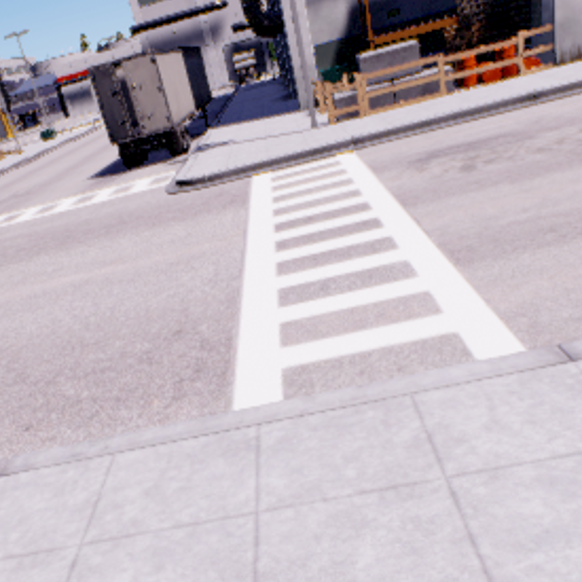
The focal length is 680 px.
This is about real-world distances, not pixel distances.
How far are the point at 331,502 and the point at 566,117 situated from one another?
49.9 ft

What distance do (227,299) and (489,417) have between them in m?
5.63

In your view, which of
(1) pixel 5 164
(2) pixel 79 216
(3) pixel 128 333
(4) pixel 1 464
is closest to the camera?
(4) pixel 1 464

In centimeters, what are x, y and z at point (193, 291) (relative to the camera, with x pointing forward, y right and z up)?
(1088, -157, -7)

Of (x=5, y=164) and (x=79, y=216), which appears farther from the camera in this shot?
(x=5, y=164)

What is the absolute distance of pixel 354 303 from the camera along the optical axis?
28.7 feet

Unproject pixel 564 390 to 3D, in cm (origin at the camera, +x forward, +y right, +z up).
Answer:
(522, 205, -79)

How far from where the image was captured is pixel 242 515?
4484 millimetres

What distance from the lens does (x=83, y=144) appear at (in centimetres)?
5538

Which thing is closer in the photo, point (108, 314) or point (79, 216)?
point (108, 314)

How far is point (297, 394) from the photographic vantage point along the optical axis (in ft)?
21.9

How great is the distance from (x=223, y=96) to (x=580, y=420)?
71666 mm

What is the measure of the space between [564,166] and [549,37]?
13.5m

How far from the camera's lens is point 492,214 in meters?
11.1

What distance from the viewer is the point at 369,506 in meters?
4.30

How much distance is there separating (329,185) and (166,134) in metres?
14.9

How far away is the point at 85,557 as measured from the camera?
4357 mm

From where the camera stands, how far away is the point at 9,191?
34337 mm

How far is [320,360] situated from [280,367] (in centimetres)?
44

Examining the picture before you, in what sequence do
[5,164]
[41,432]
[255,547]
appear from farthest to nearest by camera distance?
[5,164], [41,432], [255,547]

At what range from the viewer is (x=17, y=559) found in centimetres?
449

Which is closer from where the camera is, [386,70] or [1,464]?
[1,464]

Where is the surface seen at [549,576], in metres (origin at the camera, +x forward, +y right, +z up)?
(3.44, 1.36, -1.52)
